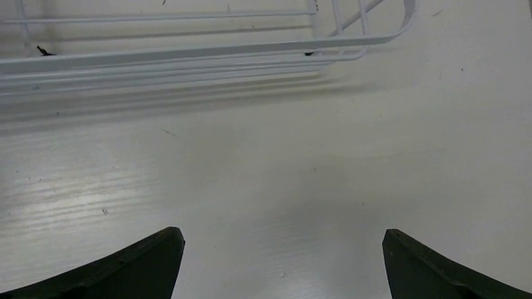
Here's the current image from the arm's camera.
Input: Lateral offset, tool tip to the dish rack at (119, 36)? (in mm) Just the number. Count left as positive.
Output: 122
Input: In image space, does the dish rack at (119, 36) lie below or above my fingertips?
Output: above
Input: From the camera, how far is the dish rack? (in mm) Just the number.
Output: 250
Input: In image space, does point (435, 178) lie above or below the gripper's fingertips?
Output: above
